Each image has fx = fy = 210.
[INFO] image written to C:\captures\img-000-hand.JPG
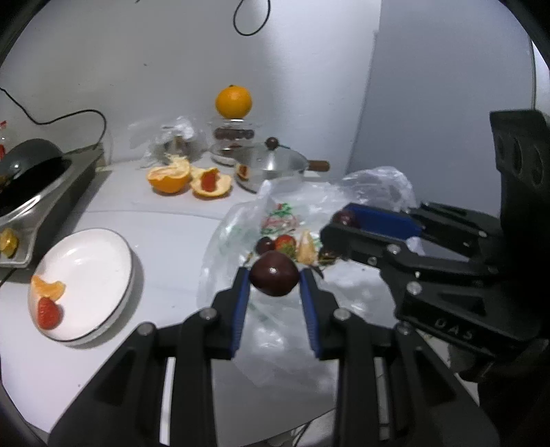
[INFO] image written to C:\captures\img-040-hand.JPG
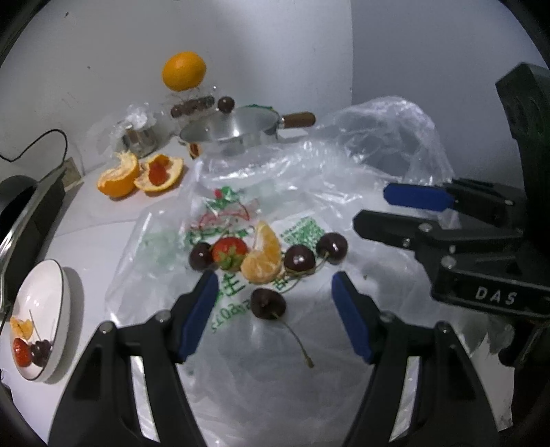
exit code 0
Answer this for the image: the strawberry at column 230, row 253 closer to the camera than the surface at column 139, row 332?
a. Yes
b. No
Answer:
b
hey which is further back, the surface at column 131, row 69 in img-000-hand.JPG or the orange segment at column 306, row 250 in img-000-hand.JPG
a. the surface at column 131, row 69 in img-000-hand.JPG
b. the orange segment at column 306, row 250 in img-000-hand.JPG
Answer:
a
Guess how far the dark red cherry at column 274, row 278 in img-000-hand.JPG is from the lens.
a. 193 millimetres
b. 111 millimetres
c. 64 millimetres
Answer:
b
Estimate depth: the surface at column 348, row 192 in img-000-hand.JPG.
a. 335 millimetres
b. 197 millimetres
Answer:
a
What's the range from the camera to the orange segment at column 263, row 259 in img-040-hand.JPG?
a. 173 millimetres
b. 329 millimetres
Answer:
a
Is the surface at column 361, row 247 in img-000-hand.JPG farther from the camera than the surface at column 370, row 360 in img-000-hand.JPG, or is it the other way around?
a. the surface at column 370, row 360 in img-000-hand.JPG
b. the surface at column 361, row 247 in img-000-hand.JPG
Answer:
b
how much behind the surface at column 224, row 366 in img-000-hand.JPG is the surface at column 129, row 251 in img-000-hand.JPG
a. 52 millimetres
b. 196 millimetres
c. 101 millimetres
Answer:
a
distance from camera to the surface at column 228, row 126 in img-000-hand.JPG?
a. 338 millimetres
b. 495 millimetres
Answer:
b
